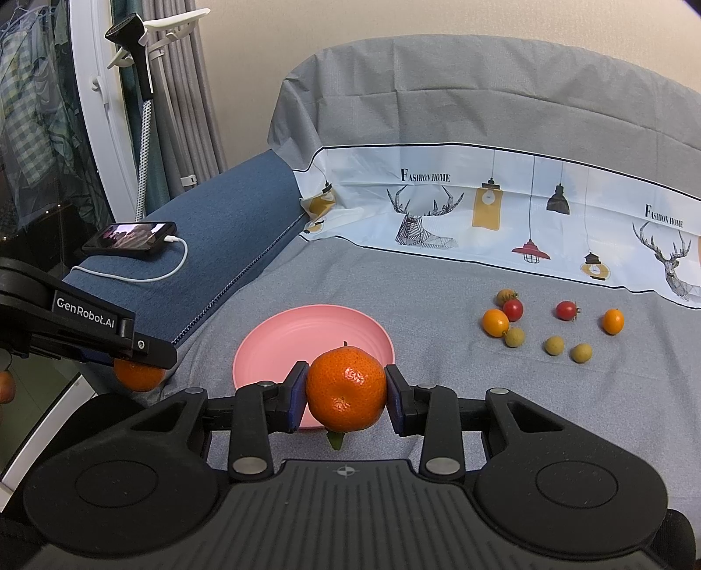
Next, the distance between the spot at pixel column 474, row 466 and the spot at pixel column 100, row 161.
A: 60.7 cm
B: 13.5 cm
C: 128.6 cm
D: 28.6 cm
C
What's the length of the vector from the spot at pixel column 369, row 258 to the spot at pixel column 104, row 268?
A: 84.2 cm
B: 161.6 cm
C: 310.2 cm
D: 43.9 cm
D
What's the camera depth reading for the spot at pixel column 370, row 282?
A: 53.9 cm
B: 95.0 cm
A
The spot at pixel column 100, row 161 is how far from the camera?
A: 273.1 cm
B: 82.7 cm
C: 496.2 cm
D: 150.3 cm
B
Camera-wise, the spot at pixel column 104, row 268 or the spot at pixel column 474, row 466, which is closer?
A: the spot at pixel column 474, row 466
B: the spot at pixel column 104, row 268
A
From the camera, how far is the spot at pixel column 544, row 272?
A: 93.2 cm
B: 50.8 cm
B
